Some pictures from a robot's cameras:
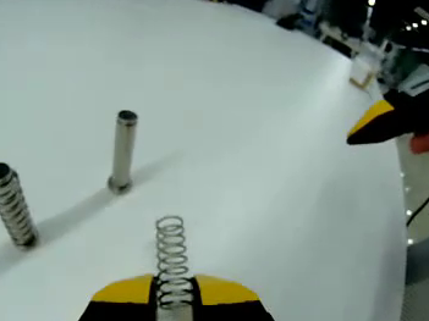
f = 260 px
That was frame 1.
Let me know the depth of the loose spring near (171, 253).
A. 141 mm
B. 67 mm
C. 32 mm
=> A
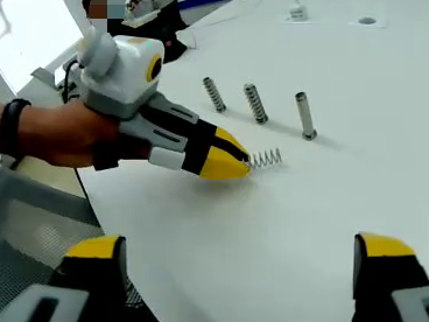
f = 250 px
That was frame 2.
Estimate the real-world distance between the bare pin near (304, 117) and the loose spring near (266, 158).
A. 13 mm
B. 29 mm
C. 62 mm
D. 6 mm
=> C
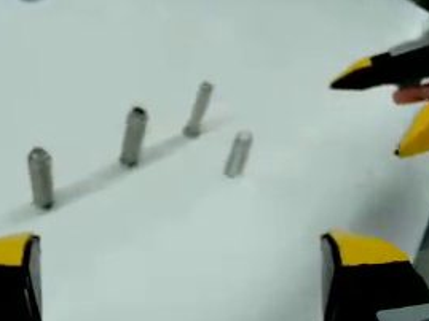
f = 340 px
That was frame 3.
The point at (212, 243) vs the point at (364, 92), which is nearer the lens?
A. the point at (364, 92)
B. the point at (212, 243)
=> B
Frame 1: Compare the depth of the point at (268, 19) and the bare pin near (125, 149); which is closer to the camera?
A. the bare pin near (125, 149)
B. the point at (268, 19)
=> A
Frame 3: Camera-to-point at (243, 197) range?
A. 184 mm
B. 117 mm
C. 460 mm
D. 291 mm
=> D
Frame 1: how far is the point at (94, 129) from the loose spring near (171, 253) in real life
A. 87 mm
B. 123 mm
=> B
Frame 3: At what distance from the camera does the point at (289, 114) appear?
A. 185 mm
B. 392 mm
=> B
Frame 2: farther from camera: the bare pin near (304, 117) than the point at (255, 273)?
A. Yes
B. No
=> A
